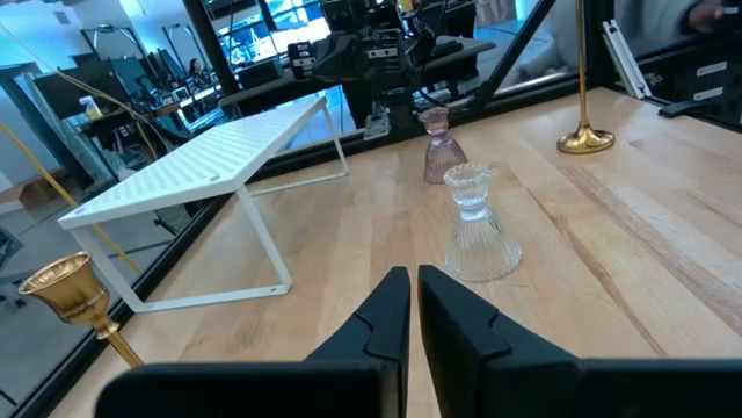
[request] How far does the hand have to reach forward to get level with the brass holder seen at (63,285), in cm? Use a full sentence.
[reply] The approach depth from the fingertips to the brass holder seen at (63,285) is about 6.4 cm.
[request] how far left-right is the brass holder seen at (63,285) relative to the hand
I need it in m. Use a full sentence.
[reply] Taken left-right from the claw, the brass holder seen at (63,285) is located 0.164 m to the left.
